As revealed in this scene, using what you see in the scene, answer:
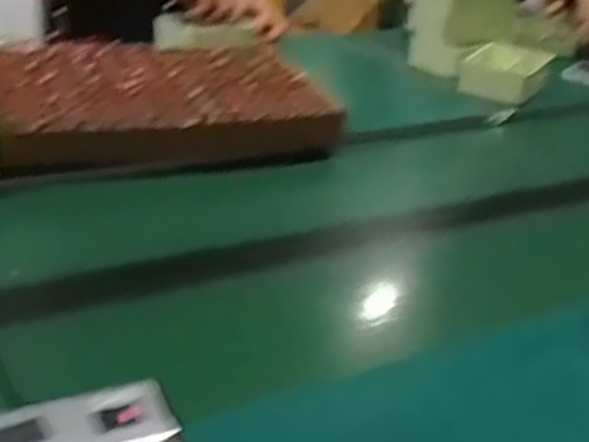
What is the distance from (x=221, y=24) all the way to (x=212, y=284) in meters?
0.578

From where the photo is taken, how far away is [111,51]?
1079mm

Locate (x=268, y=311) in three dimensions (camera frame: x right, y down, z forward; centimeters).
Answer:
(-2.5, 8.8, 78.5)

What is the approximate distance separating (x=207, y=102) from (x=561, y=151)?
65.6 cm

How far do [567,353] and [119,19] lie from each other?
2.838ft

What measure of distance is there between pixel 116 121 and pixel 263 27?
1.519 feet

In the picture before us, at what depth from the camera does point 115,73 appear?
3.337ft

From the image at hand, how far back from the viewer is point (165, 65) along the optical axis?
1077 millimetres

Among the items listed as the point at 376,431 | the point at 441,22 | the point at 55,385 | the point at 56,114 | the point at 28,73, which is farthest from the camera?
the point at 441,22

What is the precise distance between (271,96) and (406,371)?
1.572 feet

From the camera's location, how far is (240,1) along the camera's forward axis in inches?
50.41

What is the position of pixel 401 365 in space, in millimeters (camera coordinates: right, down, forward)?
(86, 117, 647)

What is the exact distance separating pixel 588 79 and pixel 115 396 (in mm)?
1131

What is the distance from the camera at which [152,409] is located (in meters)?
0.367

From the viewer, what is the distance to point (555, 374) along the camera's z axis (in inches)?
24.94

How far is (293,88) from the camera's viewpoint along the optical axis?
3.395 ft

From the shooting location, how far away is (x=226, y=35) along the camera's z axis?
1227mm

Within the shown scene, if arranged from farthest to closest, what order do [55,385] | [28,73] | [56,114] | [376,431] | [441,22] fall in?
1. [441,22]
2. [28,73]
3. [56,114]
4. [55,385]
5. [376,431]

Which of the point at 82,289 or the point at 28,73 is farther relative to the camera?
the point at 28,73

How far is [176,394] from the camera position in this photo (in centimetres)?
73.3

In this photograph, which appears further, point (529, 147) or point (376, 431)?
point (529, 147)

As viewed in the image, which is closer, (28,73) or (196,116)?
(196,116)

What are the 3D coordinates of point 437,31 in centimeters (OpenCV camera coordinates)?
(22.4, -29.8, 126.2)
